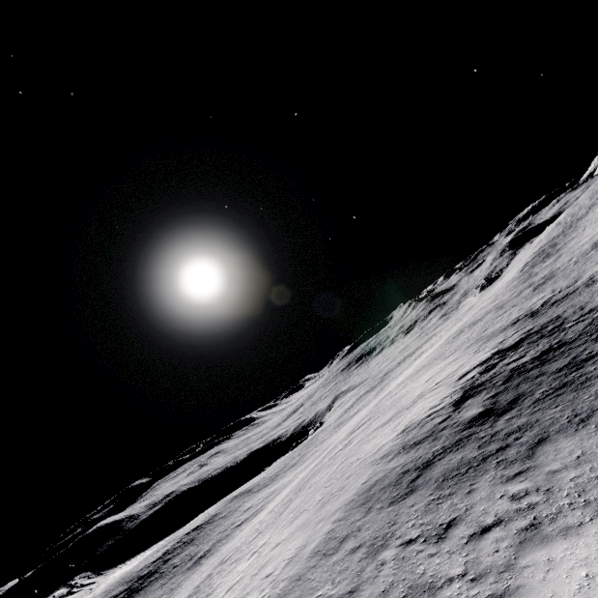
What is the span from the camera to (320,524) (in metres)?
13.3

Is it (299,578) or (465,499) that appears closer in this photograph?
(465,499)

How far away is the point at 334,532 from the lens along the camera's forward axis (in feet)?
37.4

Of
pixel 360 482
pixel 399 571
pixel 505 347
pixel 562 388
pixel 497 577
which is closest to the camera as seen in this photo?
pixel 497 577

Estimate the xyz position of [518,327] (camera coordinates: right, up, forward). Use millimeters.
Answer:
(18299, -2376, 25634)

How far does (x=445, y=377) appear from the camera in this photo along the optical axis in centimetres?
2383

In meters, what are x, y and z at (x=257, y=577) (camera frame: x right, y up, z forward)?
(-1.78, -12.09, 13.38)

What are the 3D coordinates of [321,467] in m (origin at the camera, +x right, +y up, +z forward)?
(1.98, -14.74, 26.97)

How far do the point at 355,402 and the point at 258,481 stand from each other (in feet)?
97.3

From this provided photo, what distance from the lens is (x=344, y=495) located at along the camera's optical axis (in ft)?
48.0

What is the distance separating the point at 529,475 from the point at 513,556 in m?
2.86

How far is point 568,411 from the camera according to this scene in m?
10.3

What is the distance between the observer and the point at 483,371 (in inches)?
765

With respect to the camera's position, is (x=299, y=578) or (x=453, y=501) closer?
(x=453, y=501)

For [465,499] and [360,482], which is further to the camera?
[360,482]

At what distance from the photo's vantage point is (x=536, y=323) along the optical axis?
23433 millimetres

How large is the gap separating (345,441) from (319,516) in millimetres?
14741

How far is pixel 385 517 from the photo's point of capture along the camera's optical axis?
33.8 ft

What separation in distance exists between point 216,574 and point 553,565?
1123 inches

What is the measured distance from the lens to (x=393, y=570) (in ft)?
25.1

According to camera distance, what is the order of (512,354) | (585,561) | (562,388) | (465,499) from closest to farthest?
(585,561) → (465,499) → (562,388) → (512,354)

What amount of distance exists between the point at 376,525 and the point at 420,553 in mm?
2799

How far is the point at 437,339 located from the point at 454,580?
77.4m
